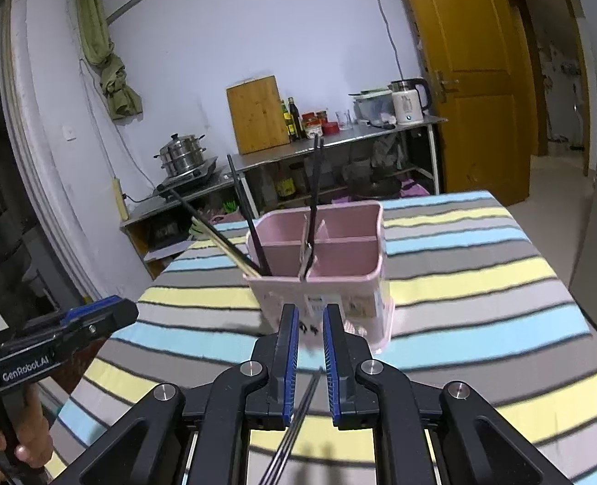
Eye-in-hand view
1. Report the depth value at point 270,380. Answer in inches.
3 inches
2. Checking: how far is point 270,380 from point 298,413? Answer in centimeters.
22 centimeters
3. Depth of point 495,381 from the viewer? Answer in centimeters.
20 centimeters
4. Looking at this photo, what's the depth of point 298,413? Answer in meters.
0.25 meters
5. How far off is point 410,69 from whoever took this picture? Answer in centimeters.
149 centimeters
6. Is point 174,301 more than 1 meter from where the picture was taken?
No
